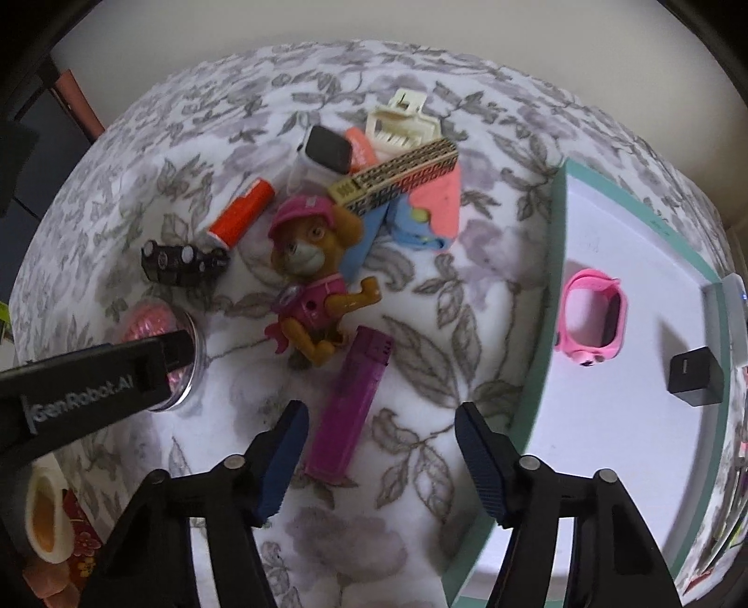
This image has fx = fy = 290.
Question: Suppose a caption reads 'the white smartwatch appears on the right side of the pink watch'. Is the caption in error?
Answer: Yes.

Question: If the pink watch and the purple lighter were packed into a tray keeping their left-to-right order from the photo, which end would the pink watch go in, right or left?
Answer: Right.

